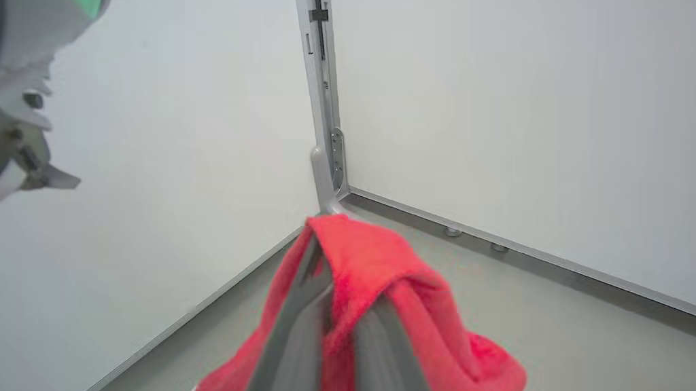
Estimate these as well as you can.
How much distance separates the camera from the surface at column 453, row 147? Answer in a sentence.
The camera sees the surface at column 453, row 147 at a depth of 66.7 centimetres.

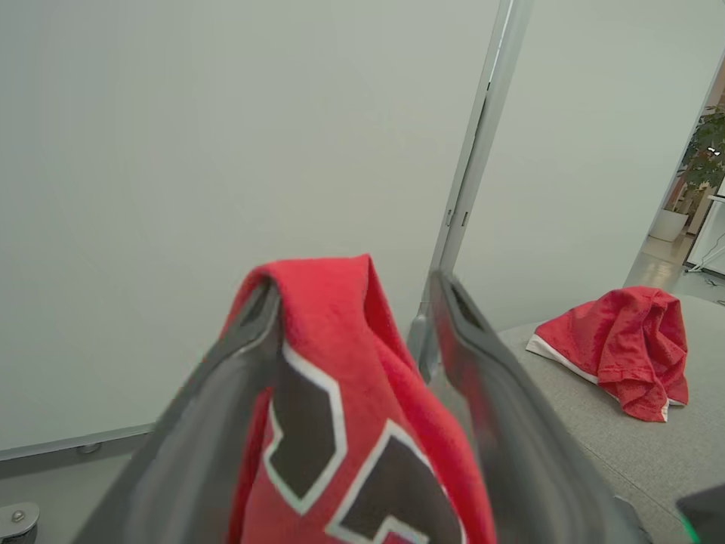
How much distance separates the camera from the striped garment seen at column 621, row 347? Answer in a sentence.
The camera sees the striped garment seen at column 621, row 347 at a depth of 48.6 centimetres.

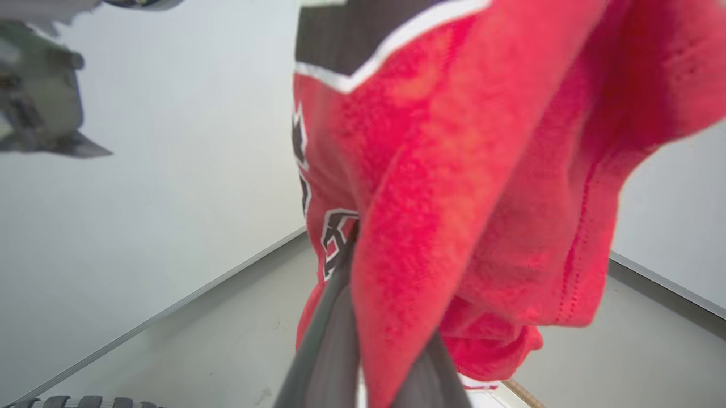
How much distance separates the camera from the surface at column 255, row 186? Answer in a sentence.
The camera sees the surface at column 255, row 186 at a depth of 52.6 centimetres.

